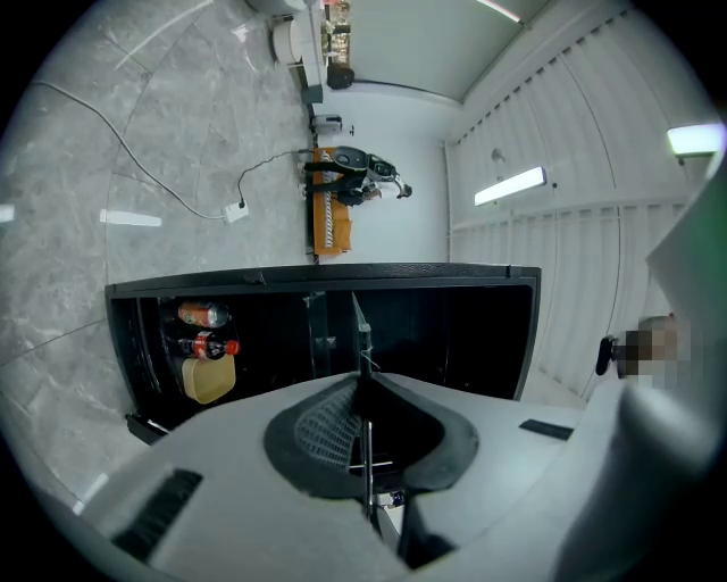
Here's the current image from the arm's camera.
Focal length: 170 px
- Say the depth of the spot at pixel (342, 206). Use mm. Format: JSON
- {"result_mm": 2688}
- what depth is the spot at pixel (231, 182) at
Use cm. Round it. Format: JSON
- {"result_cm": 73}
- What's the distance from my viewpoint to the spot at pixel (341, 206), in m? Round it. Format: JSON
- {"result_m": 2.68}
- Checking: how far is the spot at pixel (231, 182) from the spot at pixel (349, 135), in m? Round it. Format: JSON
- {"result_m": 3.03}
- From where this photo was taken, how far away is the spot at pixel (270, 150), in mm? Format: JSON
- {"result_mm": 1140}
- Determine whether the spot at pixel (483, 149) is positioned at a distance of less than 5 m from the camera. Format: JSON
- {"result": true}
